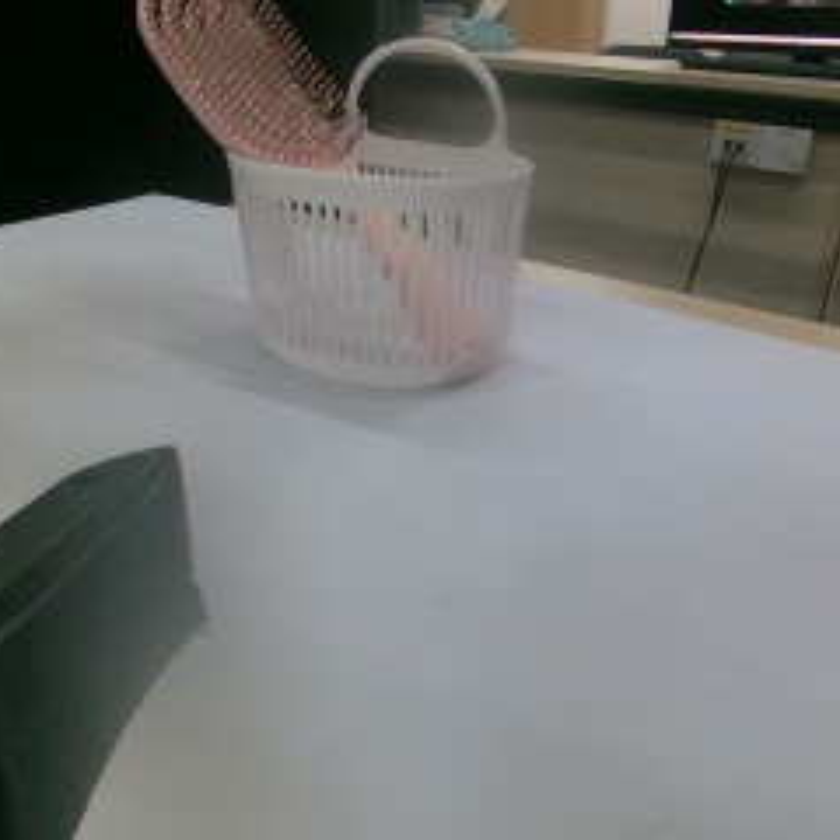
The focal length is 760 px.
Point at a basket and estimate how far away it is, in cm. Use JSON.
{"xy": [383, 236], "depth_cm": 30.4}
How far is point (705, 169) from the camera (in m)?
1.450
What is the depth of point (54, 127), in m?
0.878
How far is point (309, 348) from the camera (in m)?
0.335
